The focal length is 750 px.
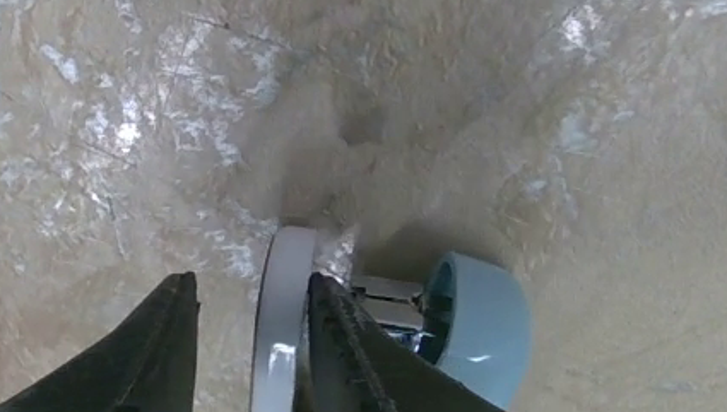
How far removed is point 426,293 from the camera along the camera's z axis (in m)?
0.158

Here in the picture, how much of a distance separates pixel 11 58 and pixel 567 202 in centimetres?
11.4

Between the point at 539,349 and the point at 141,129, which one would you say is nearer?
the point at 141,129

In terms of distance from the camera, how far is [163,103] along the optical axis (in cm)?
14.4

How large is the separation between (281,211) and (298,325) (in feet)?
0.099

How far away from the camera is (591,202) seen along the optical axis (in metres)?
0.151

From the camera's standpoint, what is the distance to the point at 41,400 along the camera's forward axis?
81 millimetres

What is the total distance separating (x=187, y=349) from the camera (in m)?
0.120

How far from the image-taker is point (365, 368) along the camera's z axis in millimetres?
96

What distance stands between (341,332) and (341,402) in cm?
1.6

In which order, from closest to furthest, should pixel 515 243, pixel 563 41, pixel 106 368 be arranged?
pixel 106 368 → pixel 563 41 → pixel 515 243

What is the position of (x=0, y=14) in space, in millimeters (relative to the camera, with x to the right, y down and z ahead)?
(-70, -37, 135)

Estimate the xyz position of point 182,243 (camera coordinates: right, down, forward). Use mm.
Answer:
(-41, 8, 162)

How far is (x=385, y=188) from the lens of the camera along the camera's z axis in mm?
152

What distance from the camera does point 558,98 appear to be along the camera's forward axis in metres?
0.140

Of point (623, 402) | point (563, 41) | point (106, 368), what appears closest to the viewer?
point (106, 368)

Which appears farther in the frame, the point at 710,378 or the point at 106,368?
the point at 710,378

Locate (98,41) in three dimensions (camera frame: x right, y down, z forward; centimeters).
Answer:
(-5.1, -3.2, 13.8)

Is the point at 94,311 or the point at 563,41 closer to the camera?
the point at 563,41

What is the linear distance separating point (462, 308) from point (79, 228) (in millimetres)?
85

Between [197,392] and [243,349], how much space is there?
2.1cm

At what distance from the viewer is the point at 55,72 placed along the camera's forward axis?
14.1 cm

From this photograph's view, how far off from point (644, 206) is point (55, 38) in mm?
118
